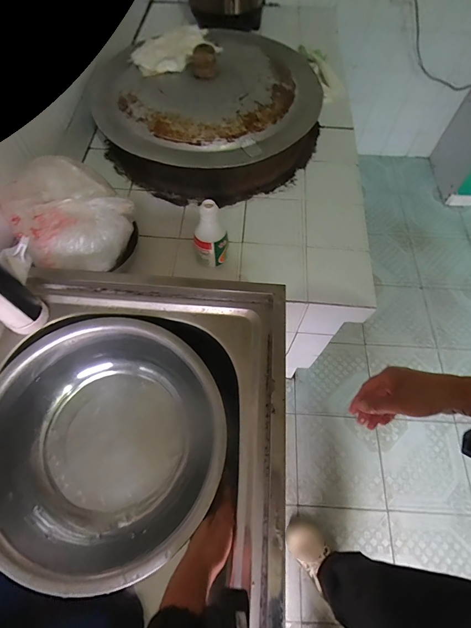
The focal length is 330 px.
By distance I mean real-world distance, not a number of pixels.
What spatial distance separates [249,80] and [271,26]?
98.5 cm

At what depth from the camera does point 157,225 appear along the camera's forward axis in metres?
0.857

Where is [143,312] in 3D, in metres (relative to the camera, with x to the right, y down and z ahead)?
(-0.154, -0.003, 0.558)

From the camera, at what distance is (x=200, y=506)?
442 millimetres

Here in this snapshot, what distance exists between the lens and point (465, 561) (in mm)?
1125

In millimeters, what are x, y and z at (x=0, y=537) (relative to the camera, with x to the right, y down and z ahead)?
(-302, 287, 428)

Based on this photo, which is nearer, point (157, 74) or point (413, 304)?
point (157, 74)

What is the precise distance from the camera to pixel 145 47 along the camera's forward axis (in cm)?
95.8

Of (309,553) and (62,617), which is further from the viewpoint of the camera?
(309,553)

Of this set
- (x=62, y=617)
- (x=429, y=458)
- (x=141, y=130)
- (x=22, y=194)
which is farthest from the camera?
(x=429, y=458)

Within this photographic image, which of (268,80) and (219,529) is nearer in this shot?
(219,529)

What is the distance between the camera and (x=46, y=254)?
0.603 metres

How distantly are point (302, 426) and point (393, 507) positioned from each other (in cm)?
40.9

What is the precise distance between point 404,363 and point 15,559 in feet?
4.695

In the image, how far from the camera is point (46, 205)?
607 millimetres

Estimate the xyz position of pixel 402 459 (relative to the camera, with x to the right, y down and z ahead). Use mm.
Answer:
(628, 547, 1250)

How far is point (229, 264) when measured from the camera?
78.2 cm

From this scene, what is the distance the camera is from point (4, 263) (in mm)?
493

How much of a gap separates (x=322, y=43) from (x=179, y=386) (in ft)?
5.121

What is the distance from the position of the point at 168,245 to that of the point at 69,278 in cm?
29.6

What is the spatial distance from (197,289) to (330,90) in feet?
3.006

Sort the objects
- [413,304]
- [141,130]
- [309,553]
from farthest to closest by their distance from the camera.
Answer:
[413,304] → [309,553] → [141,130]

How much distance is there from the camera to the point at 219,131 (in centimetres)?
81.5
